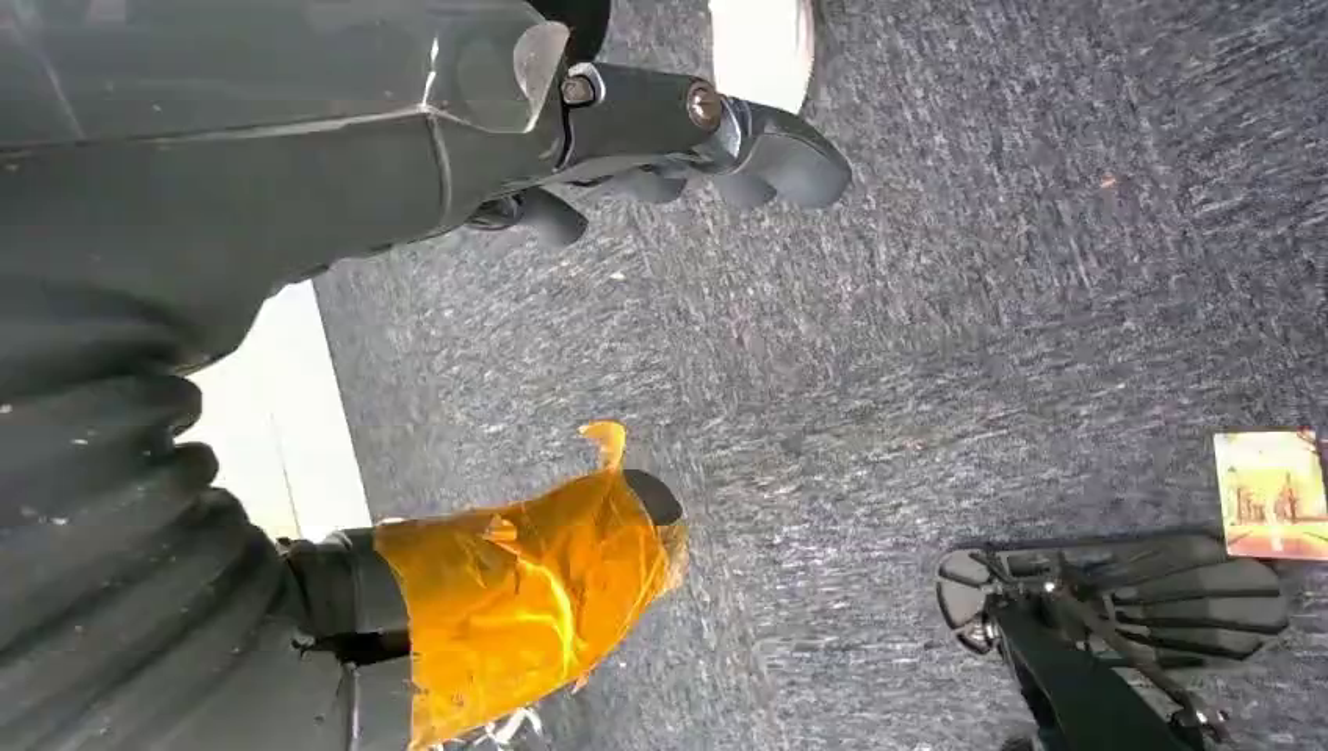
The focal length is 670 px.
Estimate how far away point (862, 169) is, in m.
0.623
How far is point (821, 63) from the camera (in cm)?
63.2
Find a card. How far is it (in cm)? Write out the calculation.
Pixel: (1269, 493)
Edge pixels: (1269, 430), (1273, 559)
Apparent size = sqrt((1273 - 1269)**2 + (559 - 430)**2) = 129 px
True size ~ 9.0 cm
Depth = focal length * true size / apparent size = 670 * 9.0 / 129 = 46.7 cm
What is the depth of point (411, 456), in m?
1.166
